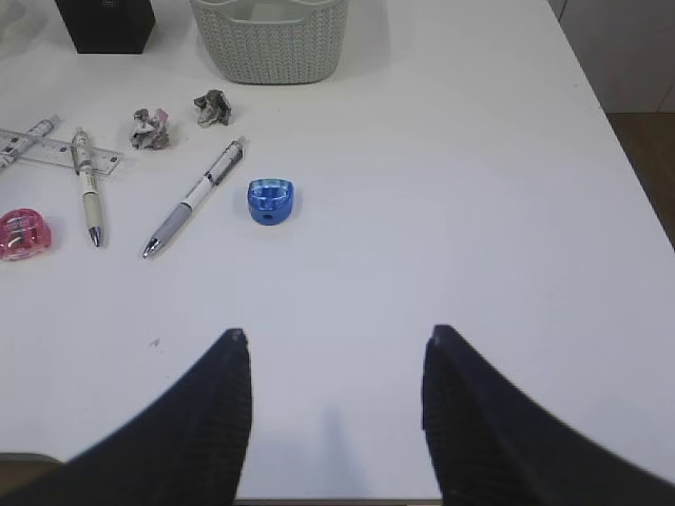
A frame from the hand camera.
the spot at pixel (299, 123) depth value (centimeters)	50.4
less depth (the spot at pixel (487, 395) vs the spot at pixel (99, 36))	spot at pixel (487, 395)
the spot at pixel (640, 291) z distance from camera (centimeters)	38.3
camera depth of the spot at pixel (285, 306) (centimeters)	37.7
